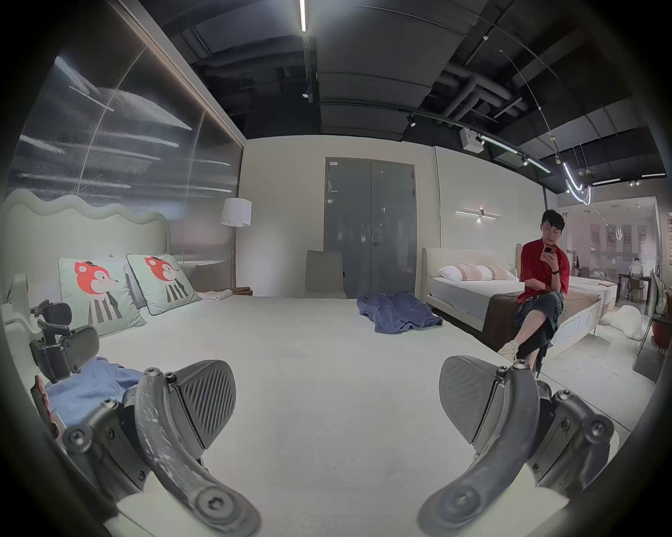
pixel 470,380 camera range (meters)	0.10
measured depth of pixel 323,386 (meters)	0.41
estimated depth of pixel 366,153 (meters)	2.80
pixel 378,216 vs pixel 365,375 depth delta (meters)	2.43
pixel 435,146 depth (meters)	2.80
